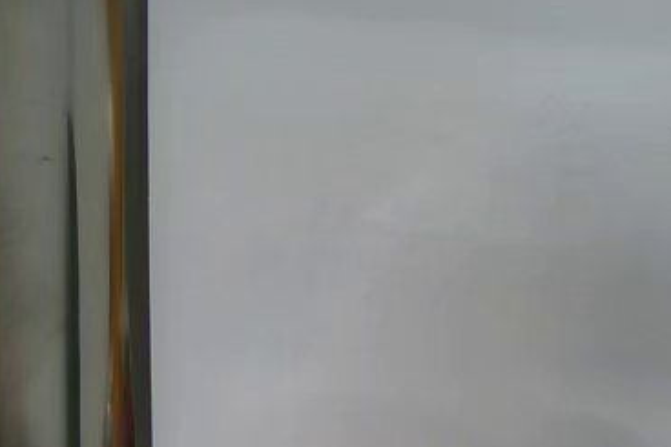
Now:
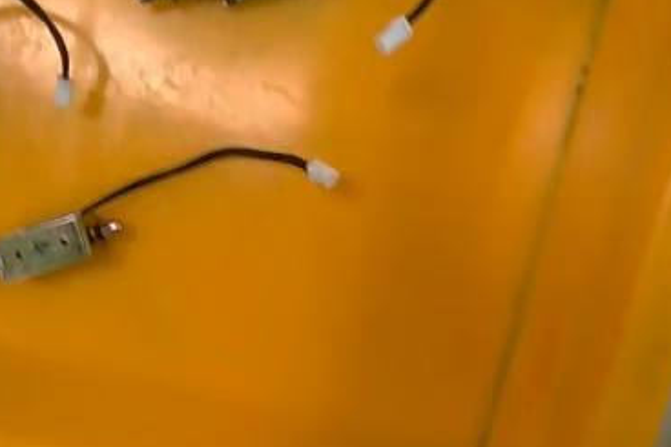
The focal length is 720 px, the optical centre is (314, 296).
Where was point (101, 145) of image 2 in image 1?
out of view
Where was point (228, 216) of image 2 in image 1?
out of view
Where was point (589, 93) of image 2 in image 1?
out of view
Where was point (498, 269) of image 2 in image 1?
out of view
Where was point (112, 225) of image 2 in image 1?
out of view
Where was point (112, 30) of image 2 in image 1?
out of view
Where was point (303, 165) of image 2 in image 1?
out of view
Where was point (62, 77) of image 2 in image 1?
out of view
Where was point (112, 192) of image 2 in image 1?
out of view
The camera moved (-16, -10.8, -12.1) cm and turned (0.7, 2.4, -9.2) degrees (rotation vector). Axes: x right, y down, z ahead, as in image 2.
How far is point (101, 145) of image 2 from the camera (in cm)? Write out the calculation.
In image 1: out of view, so can't triangulate
Estimated depth ≈ 22.4 cm
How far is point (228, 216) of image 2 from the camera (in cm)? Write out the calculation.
In image 1: out of view, so can't triangulate
Estimated depth ≈ 22.7 cm
